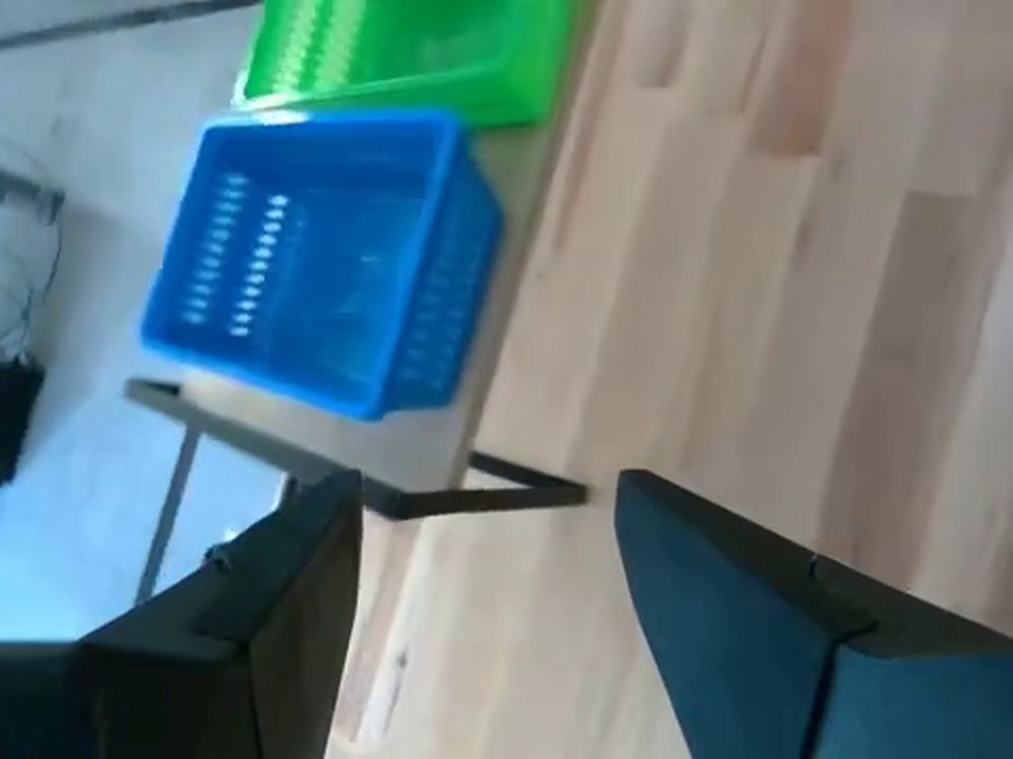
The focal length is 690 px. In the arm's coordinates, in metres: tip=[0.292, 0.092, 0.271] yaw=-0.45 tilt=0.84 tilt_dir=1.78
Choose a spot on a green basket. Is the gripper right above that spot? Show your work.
Green basket: at (413, 49)
Going straight down, the gripper lands at: (790, 556)
Error right in the picture ≈ -0.118 m
Error up in the picture ≈ 0.247 m
Picture right, in the arm's axes = (cos(yaw), sin(yaw)) = (cos(-0.45), sin(-0.45)) = (0.900, -0.435)
Picture up, in the arm's axes = (-sin(yaw), cos(yaw)) = (0.435, 0.900)
Move = error right × picture right + error up × picture up = -0.118 × (0.900, -0.435) + 0.247 × (0.435, 0.900) = (0.001, 0.274) m
Goal = tip + move = (0.292, 0.092) + (0.001, 0.274) = (0.293, 0.366) m
Length of the move = √(0.001² + 0.274²) = 0.274 m
Lined up (within 0.02 m)? 0.274 ≥ 0.02, so no
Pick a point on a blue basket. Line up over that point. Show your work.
Blue basket: at (318, 294)
Going straight down, the gripper lands at: (790, 556)
Error right in the picture ≈ -0.169 m
Error up in the picture ≈ 0.122 m
Picture right, in the arm's axes = (cos(yaw), sin(yaw)) = (cos(-0.45), sin(-0.45)) = (0.900, -0.435)
Picture up, in the arm's axes = (-sin(yaw), cos(yaw)) = (0.435, 0.900)
Move = error right × picture right + error up × picture up = -0.169 × (0.900, -0.435) + 0.122 × (0.435, 0.900) = (-0.099, 0.183) m
Goal = tip + move = (0.292, 0.092) + (-0.099, 0.183) = (0.193, 0.275) m
Length of the move = √((-0.099)² + 0.183²) = 0.208 m
Lined up already (within 0.02 m)? 0.208 ≥ 0.02, so no
